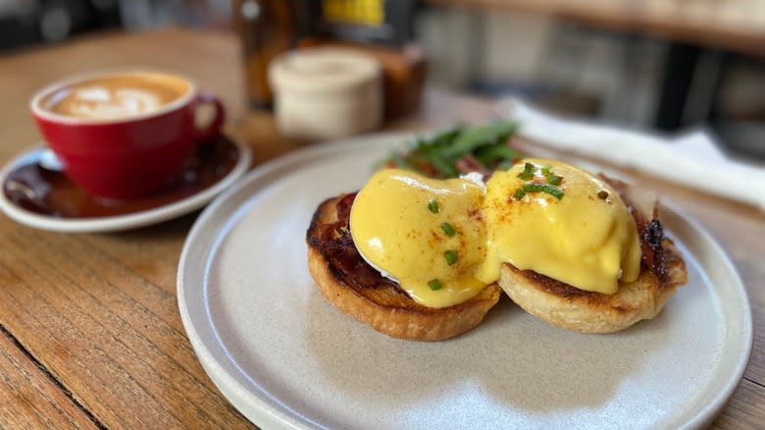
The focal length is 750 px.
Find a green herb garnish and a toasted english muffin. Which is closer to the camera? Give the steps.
Green herb garnish: pixel (458, 149), depth ≈ 48.0 cm
Toasted english muffin: pixel (377, 289), depth ≈ 35.5 cm
Depths: 35.5 < 48.0
Closer to the camera: toasted english muffin
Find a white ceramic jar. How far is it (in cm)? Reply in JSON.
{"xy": [327, 92], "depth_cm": 53.7}
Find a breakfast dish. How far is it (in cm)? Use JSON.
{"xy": [494, 243], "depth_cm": 35.0}
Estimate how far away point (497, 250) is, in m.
0.35
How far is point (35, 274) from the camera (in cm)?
40.3
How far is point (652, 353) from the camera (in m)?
0.34
